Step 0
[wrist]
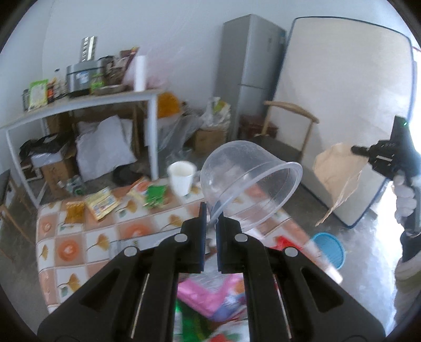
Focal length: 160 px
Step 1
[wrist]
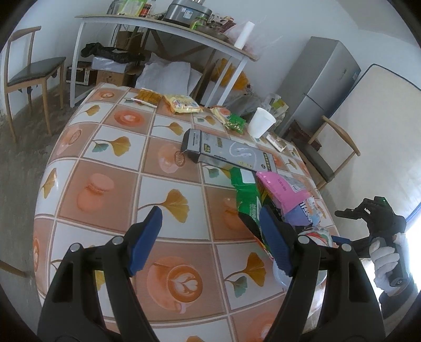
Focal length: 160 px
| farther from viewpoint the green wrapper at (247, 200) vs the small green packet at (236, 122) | The small green packet. |
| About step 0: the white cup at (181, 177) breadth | 74 millimeters. |
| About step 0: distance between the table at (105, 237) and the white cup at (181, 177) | 259 millimeters. |
